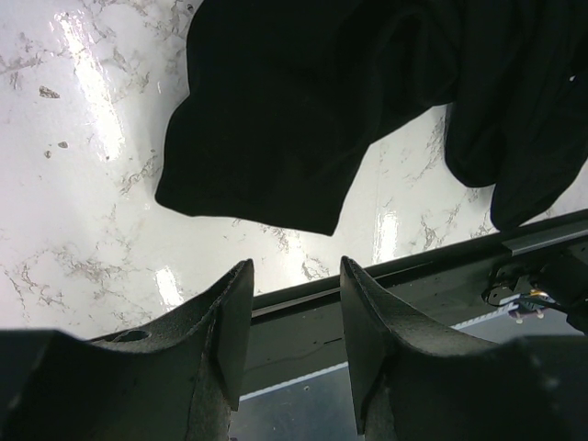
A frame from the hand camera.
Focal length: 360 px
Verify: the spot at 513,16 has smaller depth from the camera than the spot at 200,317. no
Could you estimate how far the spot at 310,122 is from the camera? around 241 mm
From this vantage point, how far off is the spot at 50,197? around 255 mm
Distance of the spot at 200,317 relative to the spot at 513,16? around 288 mm
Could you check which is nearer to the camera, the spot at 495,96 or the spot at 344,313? the spot at 344,313
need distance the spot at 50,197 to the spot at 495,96 around 344 mm
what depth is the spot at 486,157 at around 331 mm
